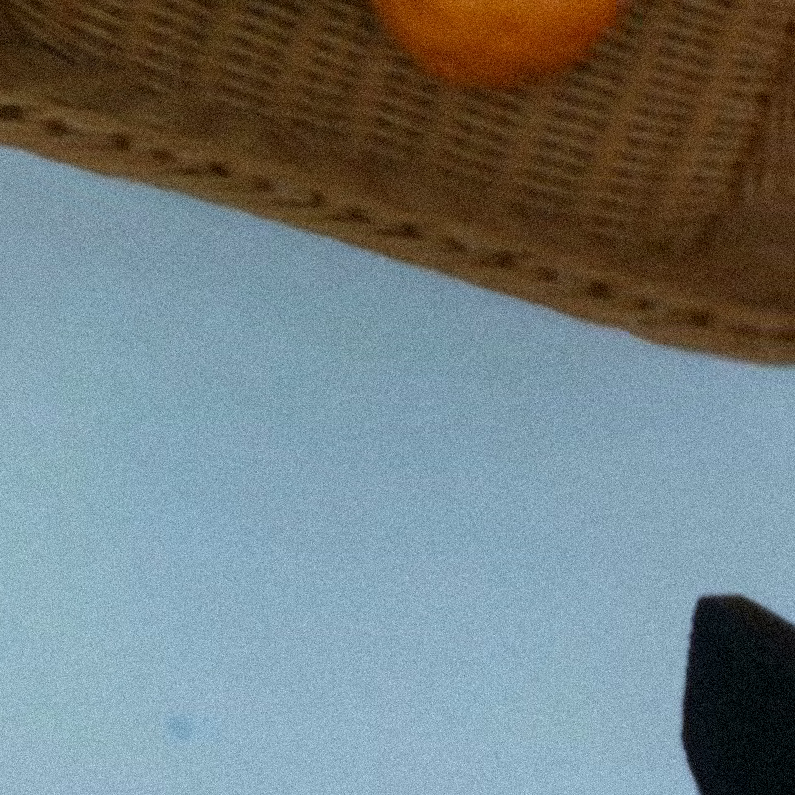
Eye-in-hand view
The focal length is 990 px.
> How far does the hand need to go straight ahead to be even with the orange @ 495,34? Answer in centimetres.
18.0 cm.
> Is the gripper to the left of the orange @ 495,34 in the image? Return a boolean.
True
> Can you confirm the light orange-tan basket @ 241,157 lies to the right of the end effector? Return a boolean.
False
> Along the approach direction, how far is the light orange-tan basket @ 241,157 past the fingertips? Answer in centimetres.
15.7 cm.
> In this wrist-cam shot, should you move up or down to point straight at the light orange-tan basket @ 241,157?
Up.
